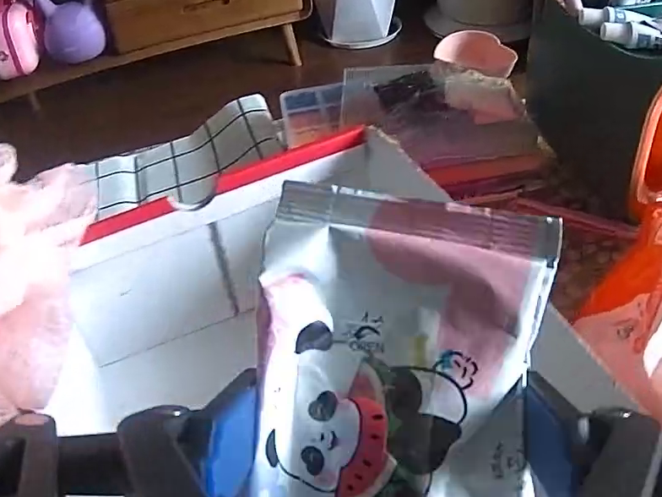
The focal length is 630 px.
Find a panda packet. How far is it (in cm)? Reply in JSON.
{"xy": [397, 314], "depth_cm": 13.9}
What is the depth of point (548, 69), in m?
0.454
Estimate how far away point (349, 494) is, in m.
0.121
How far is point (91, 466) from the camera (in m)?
0.077
